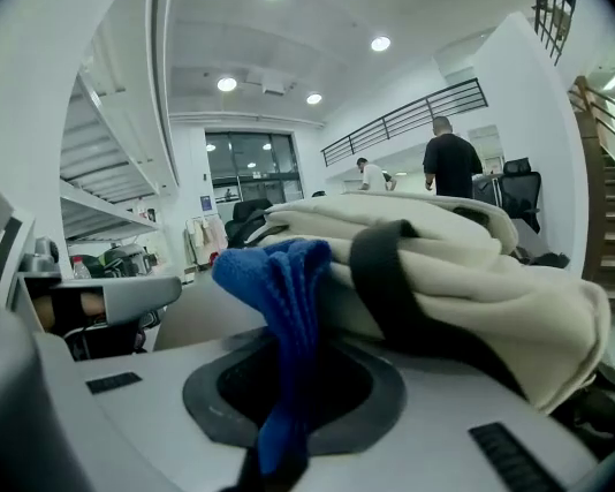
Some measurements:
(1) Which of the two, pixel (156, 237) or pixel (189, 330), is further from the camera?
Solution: Of pixel (156, 237) and pixel (189, 330), the one with the larger depth is pixel (156, 237).
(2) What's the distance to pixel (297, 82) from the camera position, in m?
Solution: The camera's distance to pixel (297, 82) comes out to 4.27 meters.
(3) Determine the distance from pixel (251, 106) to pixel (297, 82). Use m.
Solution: A straight line from pixel (251, 106) to pixel (297, 82) would be 1.74 meters long.
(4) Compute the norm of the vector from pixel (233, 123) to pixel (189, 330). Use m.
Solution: The distance of pixel (233, 123) from pixel (189, 330) is about 6.69 meters.
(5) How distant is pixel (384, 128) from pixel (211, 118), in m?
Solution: A string stretched from pixel (211, 118) to pixel (384, 128) would measure 5.57 meters.
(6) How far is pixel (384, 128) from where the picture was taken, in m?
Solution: The depth of pixel (384, 128) is 4.66 meters.
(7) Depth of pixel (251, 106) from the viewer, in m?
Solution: As far as I can tell, pixel (251, 106) is 4.73 meters from the camera.
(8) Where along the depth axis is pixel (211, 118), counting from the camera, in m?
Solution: Relative to the camera, pixel (211, 118) sits at a depth of 4.30 meters.
